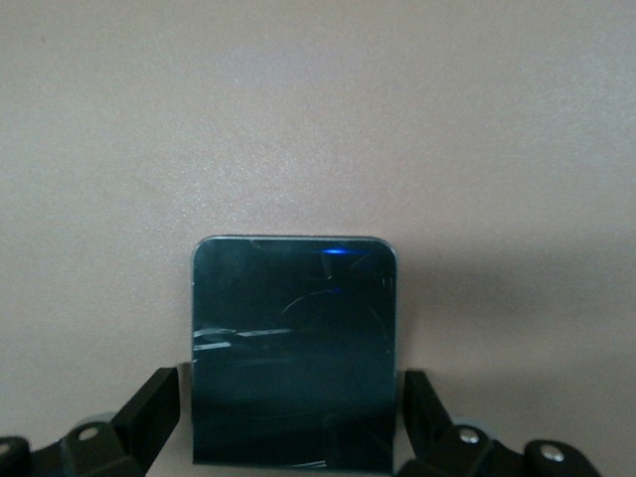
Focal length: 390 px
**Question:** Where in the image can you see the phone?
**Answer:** (292, 343)

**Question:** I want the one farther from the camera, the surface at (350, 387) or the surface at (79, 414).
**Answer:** The surface at (79, 414).

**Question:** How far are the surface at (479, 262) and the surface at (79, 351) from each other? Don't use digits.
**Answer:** Sixteen centimetres.

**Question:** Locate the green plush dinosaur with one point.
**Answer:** Can't see any green plush dinosaur.

